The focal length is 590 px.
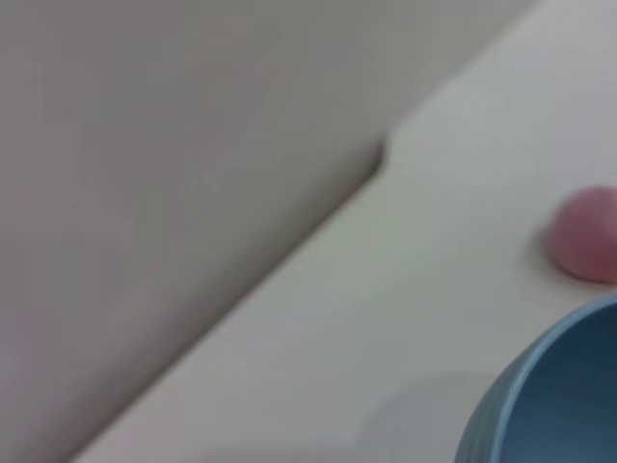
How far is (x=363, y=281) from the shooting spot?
403mm

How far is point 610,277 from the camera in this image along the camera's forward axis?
36.9 cm

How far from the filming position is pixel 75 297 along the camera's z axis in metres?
0.34

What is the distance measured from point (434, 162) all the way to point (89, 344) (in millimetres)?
288

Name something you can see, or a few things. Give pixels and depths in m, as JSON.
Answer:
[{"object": "pink ball", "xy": [583, 236], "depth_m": 0.362}]

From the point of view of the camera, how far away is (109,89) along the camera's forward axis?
29.1cm

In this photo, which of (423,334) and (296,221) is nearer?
(423,334)

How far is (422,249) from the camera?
0.41 m

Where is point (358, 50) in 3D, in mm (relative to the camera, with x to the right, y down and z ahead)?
(42, -137, 440)

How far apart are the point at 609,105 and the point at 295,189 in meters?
0.27

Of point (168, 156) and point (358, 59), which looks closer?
point (168, 156)

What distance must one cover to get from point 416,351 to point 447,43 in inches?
12.41

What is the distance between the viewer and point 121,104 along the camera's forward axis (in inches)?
11.87

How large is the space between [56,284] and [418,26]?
1.142 ft

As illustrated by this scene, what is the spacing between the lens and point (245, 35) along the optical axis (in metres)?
0.34

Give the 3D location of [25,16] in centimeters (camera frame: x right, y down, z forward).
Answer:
(-11.4, -8.9, 24.3)

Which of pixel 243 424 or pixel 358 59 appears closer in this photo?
pixel 243 424

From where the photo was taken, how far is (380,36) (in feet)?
1.49
